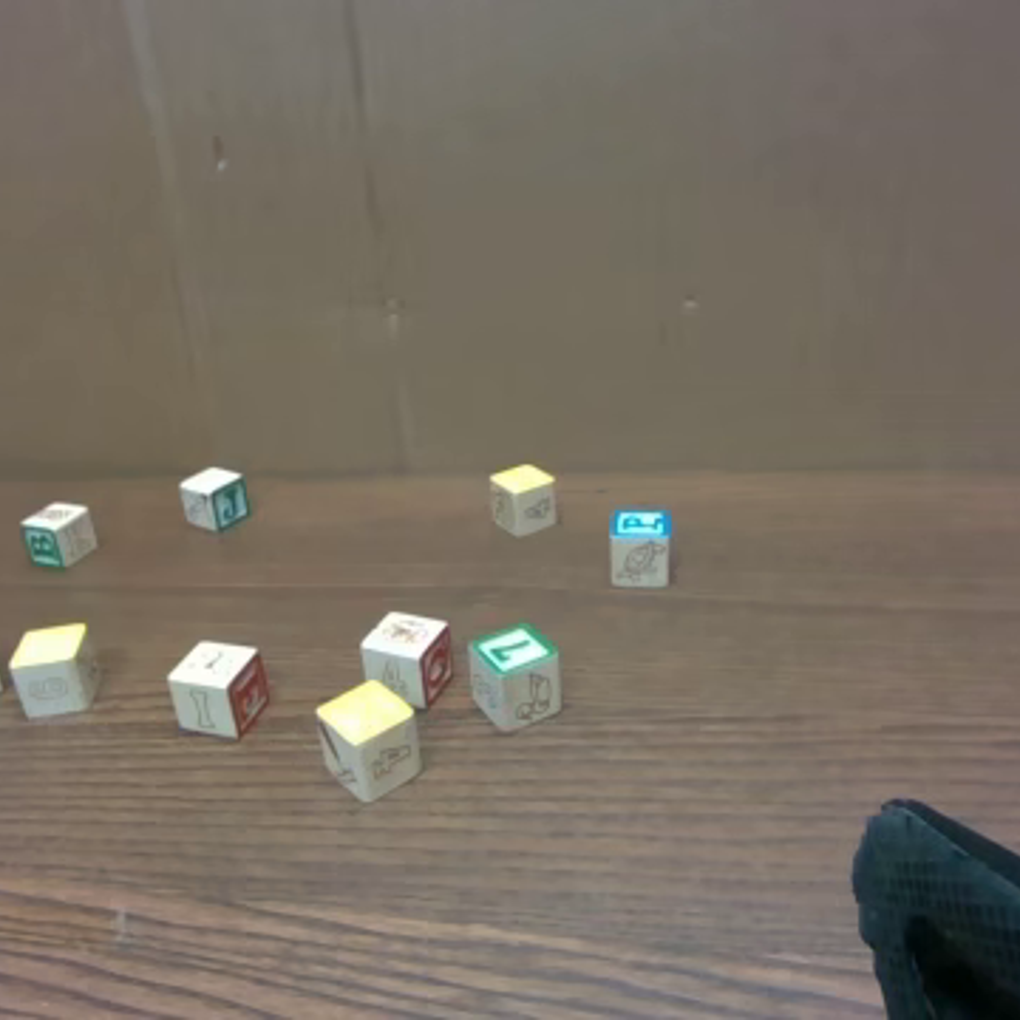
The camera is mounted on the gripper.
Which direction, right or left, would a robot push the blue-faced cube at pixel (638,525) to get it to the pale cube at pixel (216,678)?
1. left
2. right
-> 1.
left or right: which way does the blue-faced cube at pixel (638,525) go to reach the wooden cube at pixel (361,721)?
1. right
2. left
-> 2.
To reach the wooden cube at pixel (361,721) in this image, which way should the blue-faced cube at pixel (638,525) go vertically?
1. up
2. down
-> 2.
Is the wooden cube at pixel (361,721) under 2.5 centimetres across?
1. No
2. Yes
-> 1.
